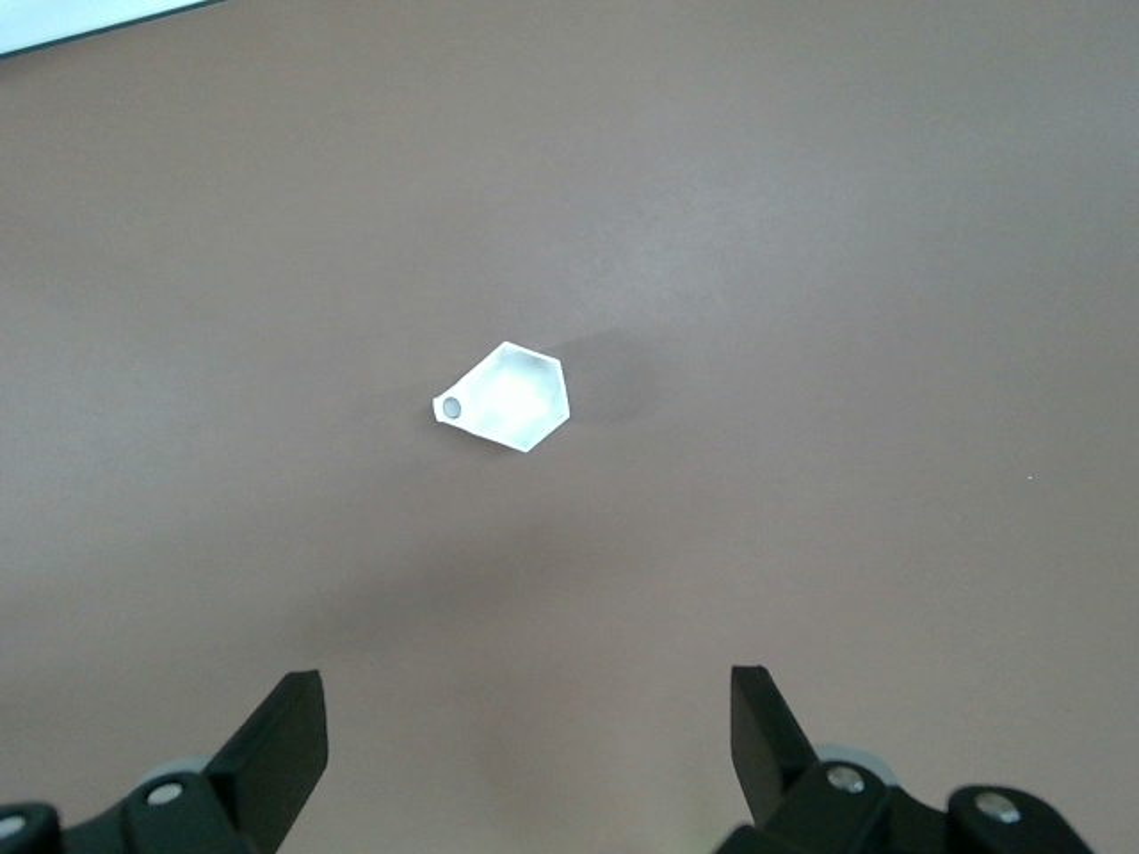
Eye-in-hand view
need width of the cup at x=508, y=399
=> 103 millimetres.
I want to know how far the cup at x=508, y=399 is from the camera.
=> 628 millimetres.
